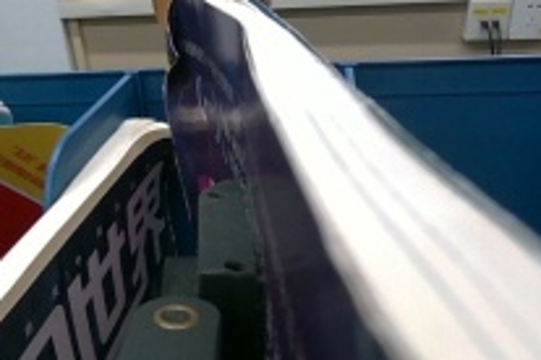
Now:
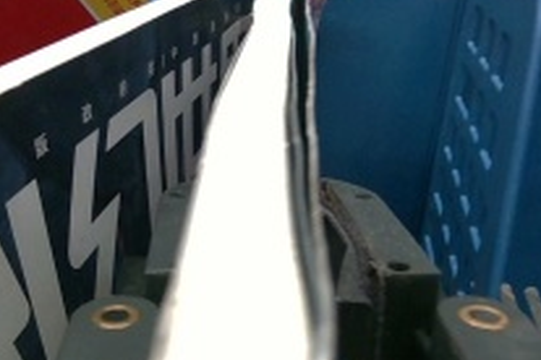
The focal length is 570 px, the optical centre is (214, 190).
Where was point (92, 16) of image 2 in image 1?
[12, 192]
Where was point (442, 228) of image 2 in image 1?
hidden
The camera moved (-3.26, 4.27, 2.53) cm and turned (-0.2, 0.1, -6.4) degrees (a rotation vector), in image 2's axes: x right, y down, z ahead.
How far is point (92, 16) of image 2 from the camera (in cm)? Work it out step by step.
Same point in image 1: (12, 192)
Lens distortion: small
Without the rotation = (12, 192) rotated by (0.2, -0.1, 6.4) degrees = (12, 167)
Disparity in y = 167 - 16 = 151 px
Pixels from centre = 167 - 190 = -23 px
Depth = (focal length * move down - pixels from centre * move ahead) / disparity = (570 * 4.27 - (-23) * 2.53) / 151 = (2433.9 - (-58.19)) / 151 = 2492.09 / 151 = 16.5 cm
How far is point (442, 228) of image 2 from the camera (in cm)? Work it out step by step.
Same point in image 1: hidden, so can't triangulate
Depth ~ 18.7 cm
